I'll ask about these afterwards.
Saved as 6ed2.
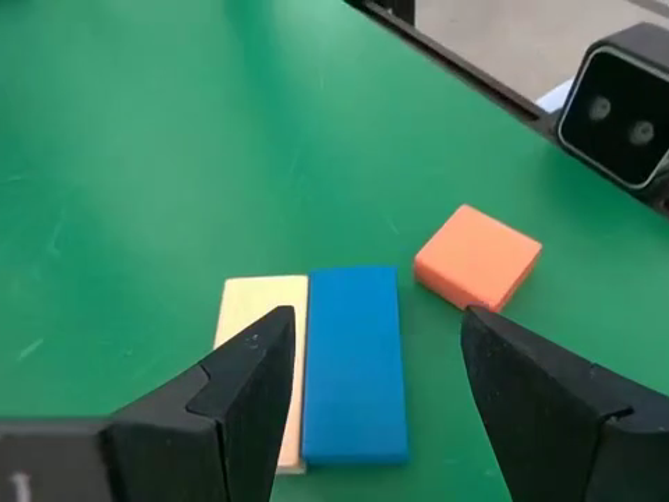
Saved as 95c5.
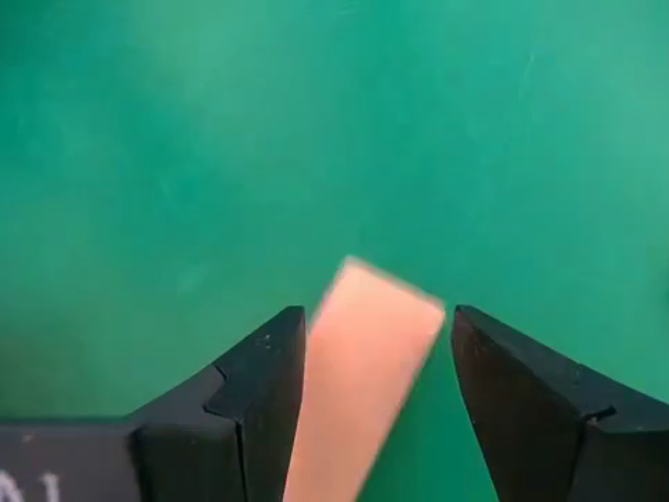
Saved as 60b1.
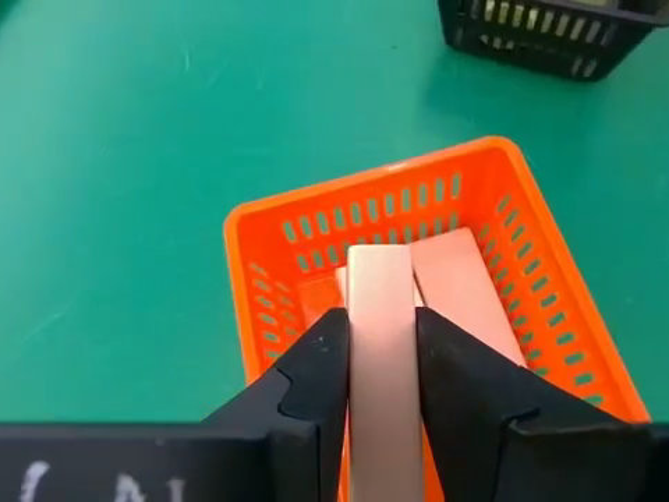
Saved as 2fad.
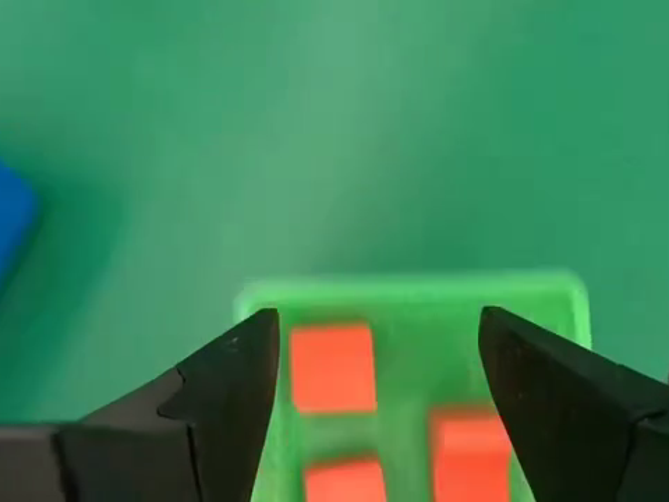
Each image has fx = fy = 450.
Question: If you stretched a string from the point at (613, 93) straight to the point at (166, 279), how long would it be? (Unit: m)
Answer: approximately 0.233 metres

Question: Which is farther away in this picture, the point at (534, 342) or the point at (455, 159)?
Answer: the point at (455, 159)

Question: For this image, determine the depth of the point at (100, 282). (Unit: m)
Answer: approximately 0.204 metres

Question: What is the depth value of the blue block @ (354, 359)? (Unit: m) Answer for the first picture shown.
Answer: approximately 0.132 metres

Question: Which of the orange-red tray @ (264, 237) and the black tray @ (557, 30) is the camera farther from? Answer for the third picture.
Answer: the black tray

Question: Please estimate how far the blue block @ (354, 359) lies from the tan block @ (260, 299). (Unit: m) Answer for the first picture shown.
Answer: approximately 0.037 metres

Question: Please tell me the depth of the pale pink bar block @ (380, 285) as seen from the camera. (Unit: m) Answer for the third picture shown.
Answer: approximately 0.098 metres

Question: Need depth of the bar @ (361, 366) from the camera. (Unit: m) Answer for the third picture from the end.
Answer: approximately 0.112 metres

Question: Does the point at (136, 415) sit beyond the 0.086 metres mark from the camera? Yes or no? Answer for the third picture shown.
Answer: yes

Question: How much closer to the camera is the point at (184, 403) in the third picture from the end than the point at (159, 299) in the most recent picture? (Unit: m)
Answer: 0.141 metres

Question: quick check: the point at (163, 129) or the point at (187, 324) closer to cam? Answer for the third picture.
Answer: the point at (187, 324)

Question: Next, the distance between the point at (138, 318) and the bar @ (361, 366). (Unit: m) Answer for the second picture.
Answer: approximately 0.069 metres

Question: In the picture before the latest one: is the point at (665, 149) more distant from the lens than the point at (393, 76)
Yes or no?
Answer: no

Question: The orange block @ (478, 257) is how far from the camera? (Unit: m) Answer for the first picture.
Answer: approximately 0.146 metres

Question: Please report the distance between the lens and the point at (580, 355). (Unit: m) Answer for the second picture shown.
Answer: approximately 0.120 metres

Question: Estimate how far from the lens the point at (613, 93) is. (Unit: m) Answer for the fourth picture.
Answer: approximately 0.221 metres

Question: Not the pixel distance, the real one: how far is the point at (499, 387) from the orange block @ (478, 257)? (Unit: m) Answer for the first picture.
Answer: approximately 0.066 metres

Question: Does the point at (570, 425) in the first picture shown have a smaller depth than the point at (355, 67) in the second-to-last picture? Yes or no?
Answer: yes

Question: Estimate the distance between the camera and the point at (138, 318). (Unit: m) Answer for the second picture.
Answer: approximately 0.133 metres

